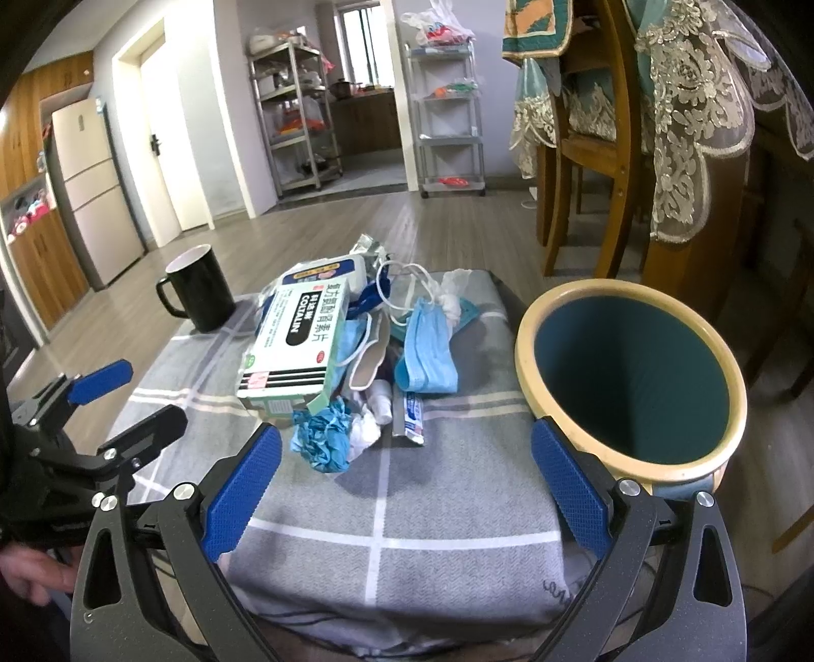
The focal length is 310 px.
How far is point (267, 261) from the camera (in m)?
1.194
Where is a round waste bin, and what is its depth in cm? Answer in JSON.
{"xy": [634, 376], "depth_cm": 34.8}
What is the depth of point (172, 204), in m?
2.090
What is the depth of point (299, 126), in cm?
185.1
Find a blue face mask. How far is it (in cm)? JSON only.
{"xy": [425, 368], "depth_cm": 25.2}
